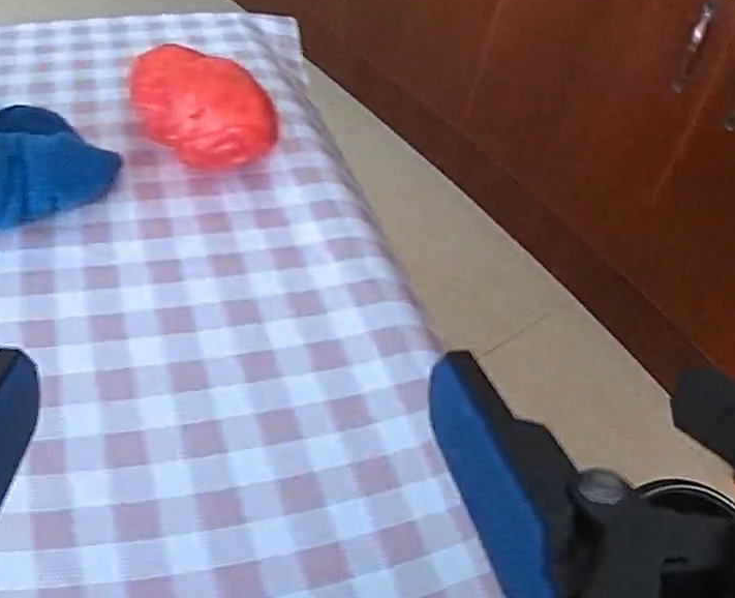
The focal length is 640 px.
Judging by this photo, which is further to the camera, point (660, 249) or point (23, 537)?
point (660, 249)

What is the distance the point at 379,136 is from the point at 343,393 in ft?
3.450

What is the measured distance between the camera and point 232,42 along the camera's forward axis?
1.445 feet

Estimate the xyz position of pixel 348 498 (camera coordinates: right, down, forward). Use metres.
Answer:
(-0.004, 0.073, 0.226)

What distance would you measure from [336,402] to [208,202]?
13.0 centimetres

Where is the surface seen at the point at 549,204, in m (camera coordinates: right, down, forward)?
(0.308, -0.147, 1.022)

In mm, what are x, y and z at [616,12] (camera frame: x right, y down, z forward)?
(377, -382, 792)

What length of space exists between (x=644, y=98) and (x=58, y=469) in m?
0.866

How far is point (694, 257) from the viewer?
2.753ft

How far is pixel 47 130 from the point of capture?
305mm

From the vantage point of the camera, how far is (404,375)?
0.268 m

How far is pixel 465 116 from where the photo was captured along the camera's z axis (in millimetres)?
1095

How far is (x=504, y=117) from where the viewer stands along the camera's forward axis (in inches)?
40.54

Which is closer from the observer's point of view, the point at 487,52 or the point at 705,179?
the point at 705,179

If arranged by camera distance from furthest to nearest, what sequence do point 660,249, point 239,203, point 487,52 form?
point 487,52, point 660,249, point 239,203

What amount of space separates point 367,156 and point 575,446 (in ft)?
2.170

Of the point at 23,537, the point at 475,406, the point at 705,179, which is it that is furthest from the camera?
the point at 705,179

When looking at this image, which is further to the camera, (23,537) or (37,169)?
(37,169)

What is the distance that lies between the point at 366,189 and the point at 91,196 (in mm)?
854

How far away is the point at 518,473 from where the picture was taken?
3.47 inches

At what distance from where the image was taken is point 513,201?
1.082m

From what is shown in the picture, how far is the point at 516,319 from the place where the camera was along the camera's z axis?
985 mm

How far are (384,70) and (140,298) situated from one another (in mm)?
1066
